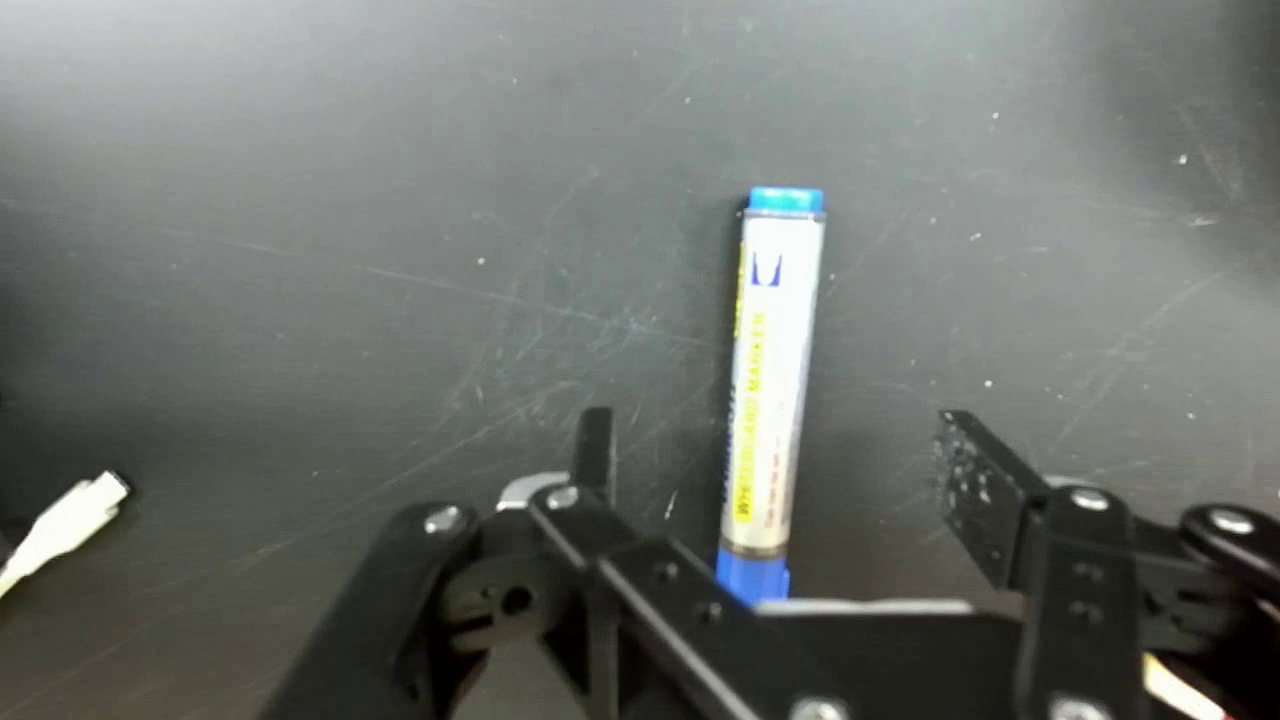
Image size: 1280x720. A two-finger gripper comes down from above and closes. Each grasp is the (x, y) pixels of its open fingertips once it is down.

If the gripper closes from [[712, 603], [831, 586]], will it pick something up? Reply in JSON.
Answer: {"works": false, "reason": "slips"}

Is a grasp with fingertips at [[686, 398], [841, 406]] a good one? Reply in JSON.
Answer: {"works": true}

